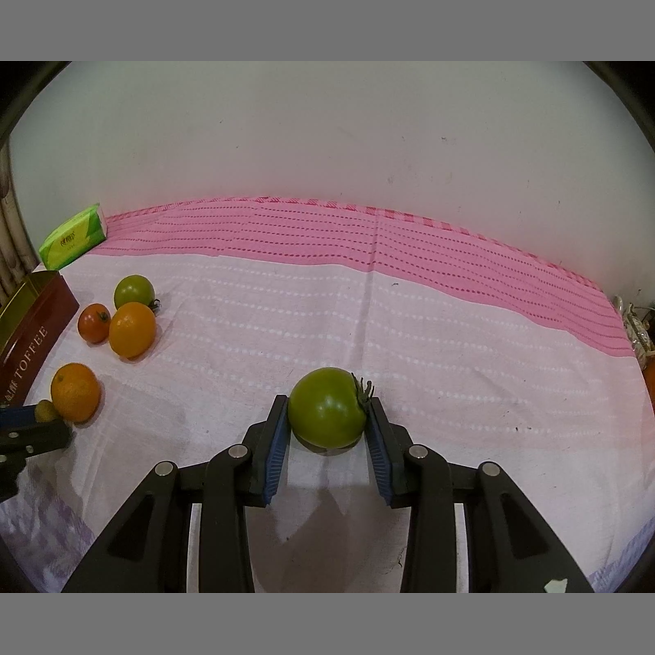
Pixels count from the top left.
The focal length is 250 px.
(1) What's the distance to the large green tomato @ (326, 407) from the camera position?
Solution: 9.3 cm.
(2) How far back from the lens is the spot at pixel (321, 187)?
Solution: 29.3 cm.
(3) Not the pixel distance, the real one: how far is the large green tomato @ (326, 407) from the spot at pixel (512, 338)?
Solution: 17.2 cm.
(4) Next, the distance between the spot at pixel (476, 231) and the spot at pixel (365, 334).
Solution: 26.5 cm.
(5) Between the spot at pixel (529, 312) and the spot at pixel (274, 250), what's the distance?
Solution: 26.1 cm.
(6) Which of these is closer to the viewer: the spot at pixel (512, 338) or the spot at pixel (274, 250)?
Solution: The spot at pixel (512, 338).
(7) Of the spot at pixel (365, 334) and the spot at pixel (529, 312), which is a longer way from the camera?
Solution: The spot at pixel (529, 312).
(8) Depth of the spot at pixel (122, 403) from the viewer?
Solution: 11.8 cm.
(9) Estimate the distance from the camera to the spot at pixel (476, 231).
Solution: 28.4 cm.
